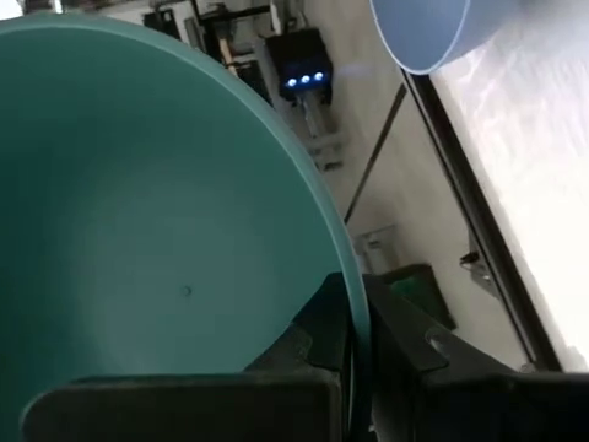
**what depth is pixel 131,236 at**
142mm

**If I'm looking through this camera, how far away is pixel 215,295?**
138mm

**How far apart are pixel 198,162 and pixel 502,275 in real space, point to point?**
372mm

